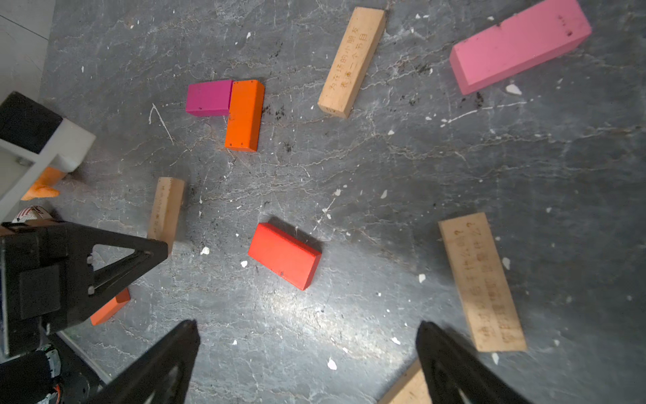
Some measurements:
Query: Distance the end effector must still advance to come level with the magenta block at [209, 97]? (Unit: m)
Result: 0.187 meters.
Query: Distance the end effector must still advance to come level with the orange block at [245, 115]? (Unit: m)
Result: 0.161 meters.
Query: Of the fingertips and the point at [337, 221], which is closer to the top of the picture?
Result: The point at [337, 221].
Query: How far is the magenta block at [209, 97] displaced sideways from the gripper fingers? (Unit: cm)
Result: 10.5 centimeters to the left.
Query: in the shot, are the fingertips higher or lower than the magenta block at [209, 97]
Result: Lower.
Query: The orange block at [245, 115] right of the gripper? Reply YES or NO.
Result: NO.
